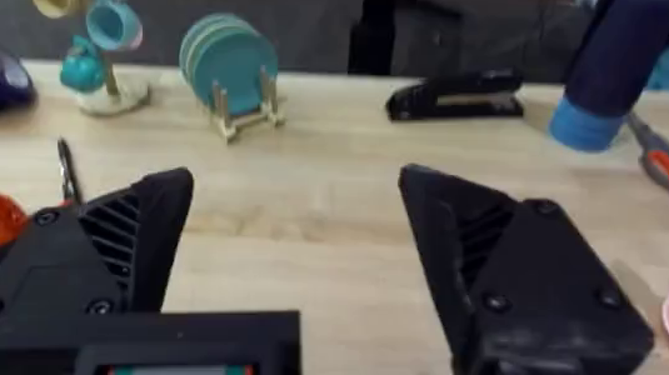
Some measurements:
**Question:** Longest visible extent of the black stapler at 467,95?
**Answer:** 16.6 cm

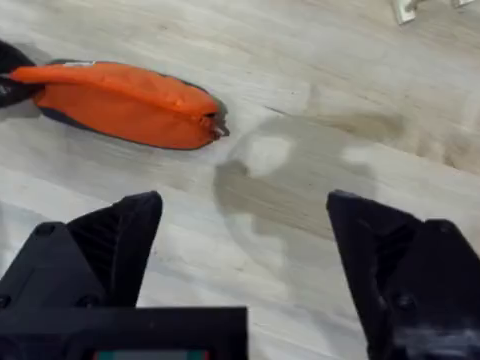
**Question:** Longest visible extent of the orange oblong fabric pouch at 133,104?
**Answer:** 22.3 cm

